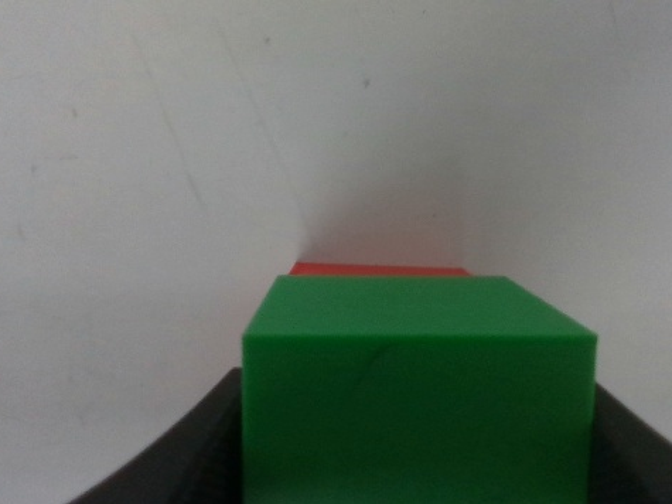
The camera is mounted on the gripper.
Q: In the end effector frame, what up/down move lines me up with the green cube near (x=416, y=390) (centimeters)?
A: 1.8 centimetres up
